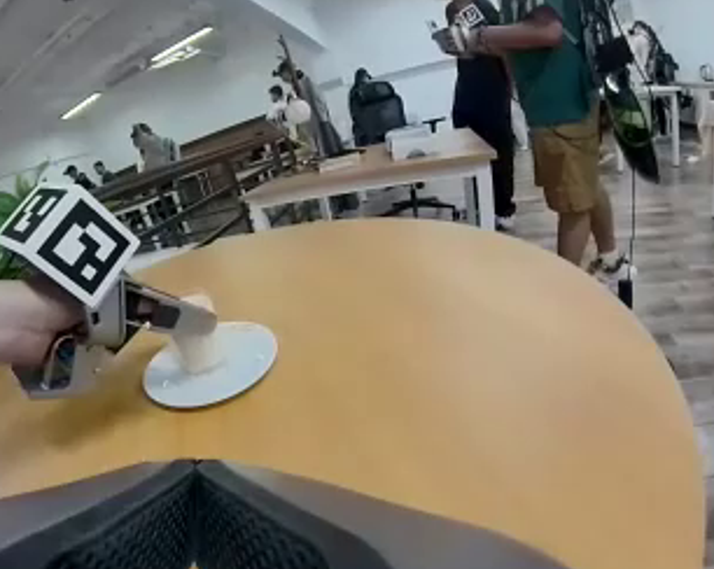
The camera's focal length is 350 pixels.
**Which has the lower depth value, point (327, 208) or point (297, 101)?**
The nearer to the camera, of point (327, 208) and point (297, 101), is point (297, 101).

**Point (285, 201) is how far from the camera (m)?**
The depth of point (285, 201) is 1.4 m.

**Calculate the distance from point (285, 201) to point (353, 33). (in m)**
A straight line from point (285, 201) to point (353, 33) would be 5.3 m long.

